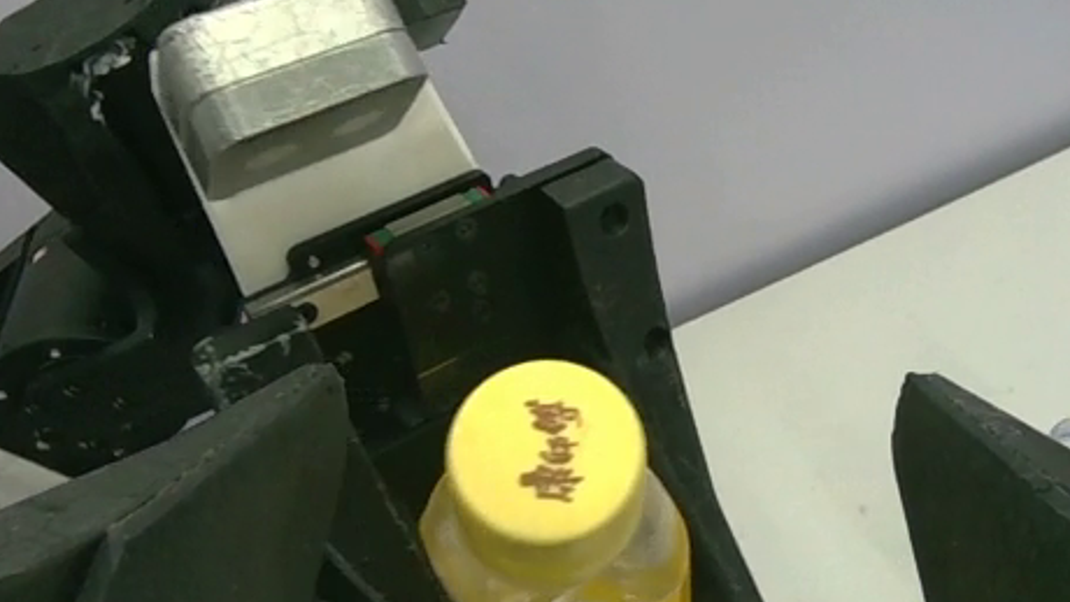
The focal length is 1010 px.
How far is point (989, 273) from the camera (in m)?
0.853
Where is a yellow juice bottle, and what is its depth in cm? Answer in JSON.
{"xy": [552, 528], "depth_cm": 14.3}
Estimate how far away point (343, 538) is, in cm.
20.7
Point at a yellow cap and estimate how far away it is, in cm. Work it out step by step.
Position in the image: (545, 445)
Endpoints: (546, 361), (546, 582)
Size in the image = 582 - 361 = 221 px
Real size ≈ 3.3 cm
Depth = focal length * real size / size in the image = 1010 * 3.3 / 221 = 15.1 cm
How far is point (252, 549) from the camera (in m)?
0.113
